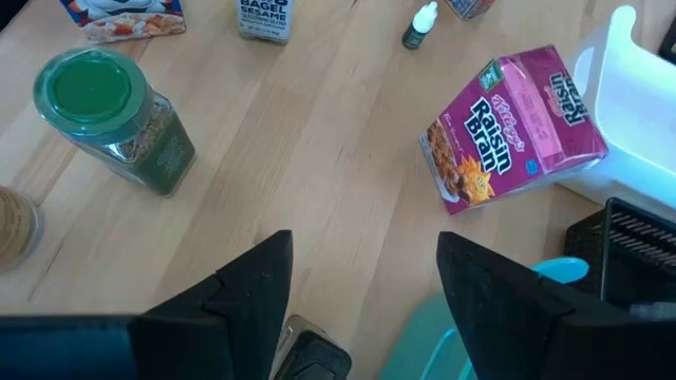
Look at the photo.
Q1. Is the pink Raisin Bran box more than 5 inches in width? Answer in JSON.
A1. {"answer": false}

